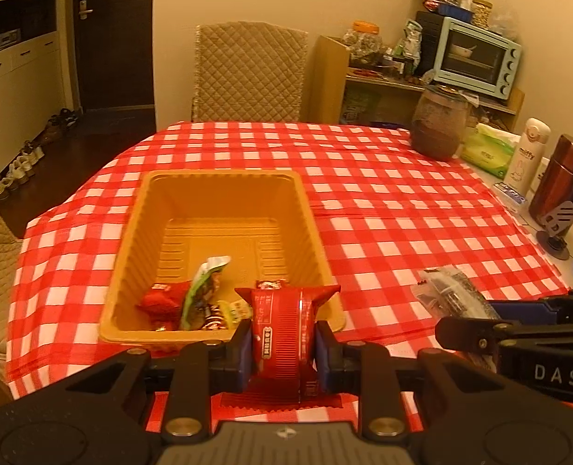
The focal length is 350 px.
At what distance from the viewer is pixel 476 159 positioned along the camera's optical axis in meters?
0.763

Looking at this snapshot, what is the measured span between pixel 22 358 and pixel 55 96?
301.8cm

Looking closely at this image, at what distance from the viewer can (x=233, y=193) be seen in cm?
47.7

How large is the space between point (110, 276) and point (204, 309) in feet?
0.451

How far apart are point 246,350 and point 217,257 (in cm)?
28.3

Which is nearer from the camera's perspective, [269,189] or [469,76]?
[269,189]

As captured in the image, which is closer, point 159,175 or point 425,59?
point 159,175

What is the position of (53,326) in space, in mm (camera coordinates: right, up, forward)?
(-260, -103, 312)

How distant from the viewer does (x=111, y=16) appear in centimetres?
233.5

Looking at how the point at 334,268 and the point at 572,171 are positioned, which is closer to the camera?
the point at 334,268

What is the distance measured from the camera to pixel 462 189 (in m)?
0.651

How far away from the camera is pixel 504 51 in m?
1.167

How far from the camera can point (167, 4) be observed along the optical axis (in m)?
1.188

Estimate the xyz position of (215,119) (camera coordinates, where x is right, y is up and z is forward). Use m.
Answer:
(-0.281, 0.450, 1.306)

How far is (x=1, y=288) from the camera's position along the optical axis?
704 millimetres

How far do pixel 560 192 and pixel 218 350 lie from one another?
741 mm

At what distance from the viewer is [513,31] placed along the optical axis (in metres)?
1.151

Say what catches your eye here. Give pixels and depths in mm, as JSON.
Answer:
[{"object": "tissue pack", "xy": [492, 152], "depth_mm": 739}, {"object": "dark jar", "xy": [439, 126], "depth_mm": 705}, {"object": "white bottle", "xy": [530, 154], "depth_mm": 609}, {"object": "red checked cloth", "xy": [388, 210], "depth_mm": 551}, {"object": "red snack packet", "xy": [283, 328], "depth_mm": 136}, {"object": "brown flask", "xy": [564, 173], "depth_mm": 522}]
